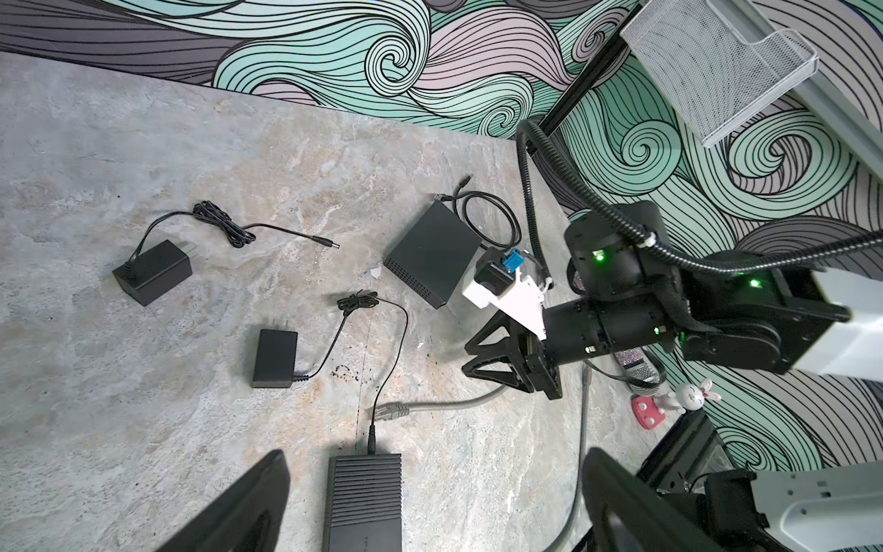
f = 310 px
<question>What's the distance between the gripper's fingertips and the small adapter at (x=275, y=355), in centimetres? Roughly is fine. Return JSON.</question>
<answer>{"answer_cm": 26}</answer>
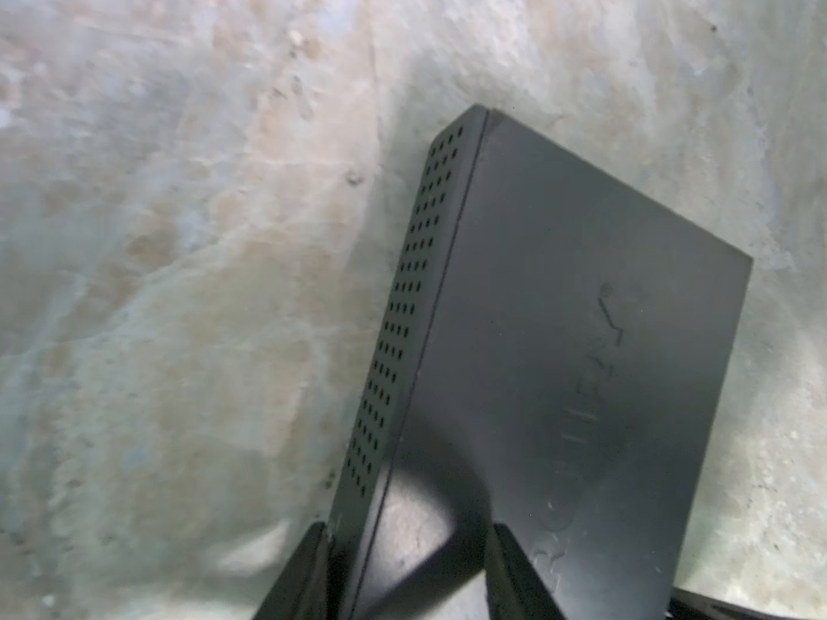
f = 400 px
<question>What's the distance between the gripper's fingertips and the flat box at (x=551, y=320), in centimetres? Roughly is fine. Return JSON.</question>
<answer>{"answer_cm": 6}</answer>
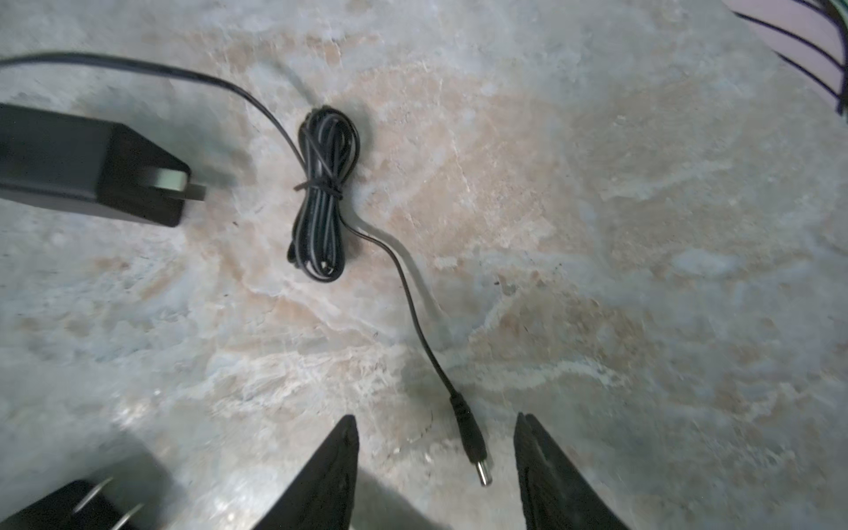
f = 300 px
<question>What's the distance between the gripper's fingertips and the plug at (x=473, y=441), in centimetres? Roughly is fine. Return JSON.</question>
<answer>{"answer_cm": 4}</answer>
